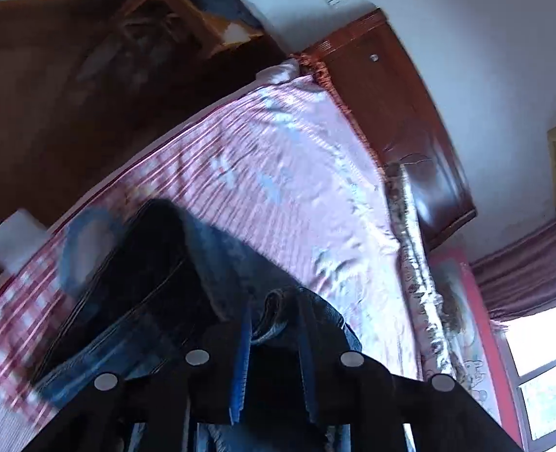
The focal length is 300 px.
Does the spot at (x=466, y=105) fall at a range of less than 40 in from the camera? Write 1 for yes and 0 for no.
0

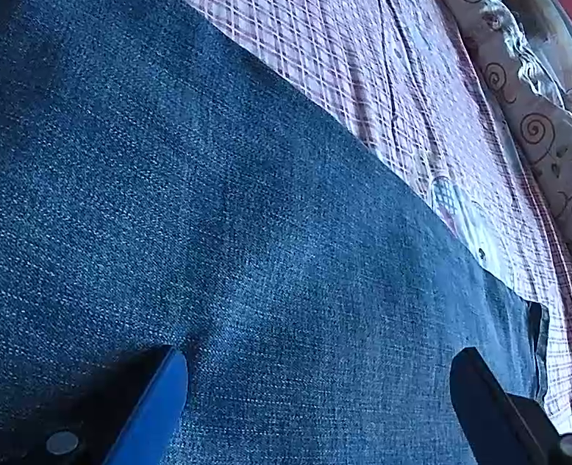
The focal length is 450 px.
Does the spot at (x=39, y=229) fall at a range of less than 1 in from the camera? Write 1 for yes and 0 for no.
0

